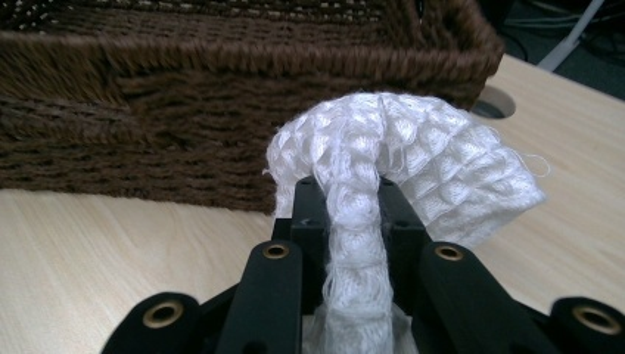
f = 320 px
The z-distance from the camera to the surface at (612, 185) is 23.2 cm.
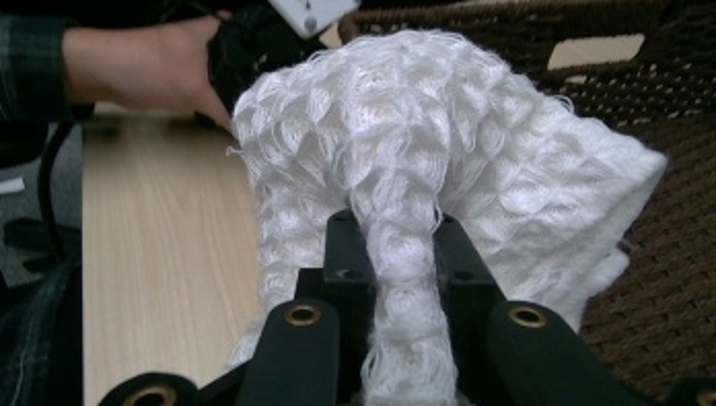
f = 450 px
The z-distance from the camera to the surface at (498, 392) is 6.3 cm.
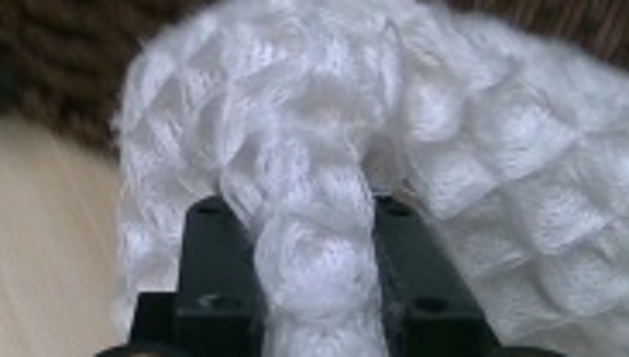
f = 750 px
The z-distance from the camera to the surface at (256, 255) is 8.6 cm.
